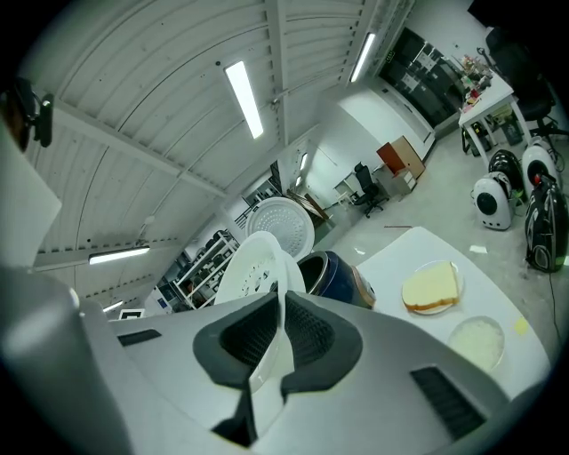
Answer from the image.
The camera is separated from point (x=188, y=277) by 9.8 ft.
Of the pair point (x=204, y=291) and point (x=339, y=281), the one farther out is point (x=204, y=291).
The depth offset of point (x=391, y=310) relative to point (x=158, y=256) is -8.4 ft.
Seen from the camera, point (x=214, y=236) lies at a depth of 9.5 ft.
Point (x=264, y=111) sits 6.4 ft from the camera.
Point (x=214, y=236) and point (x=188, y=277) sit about 4.8 ft from each other.
